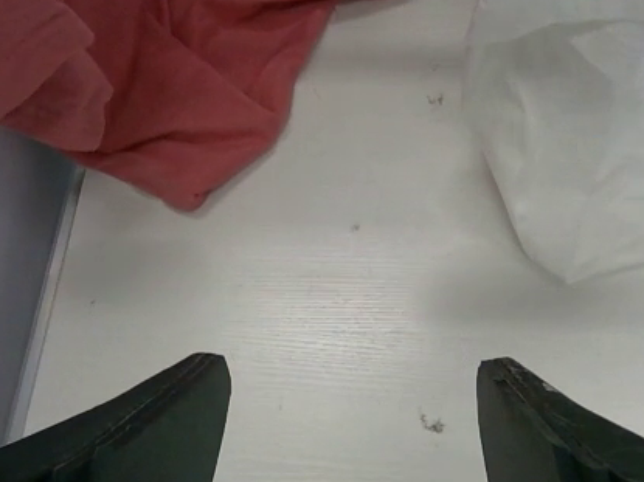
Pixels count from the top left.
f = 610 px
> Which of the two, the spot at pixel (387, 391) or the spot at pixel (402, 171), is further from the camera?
It's the spot at pixel (402, 171).
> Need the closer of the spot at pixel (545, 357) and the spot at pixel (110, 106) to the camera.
The spot at pixel (545, 357) is closer.
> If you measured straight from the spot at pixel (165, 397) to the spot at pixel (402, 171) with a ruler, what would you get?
They're about 15.9 inches apart.
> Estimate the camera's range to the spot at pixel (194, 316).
Close to 17.9 inches.
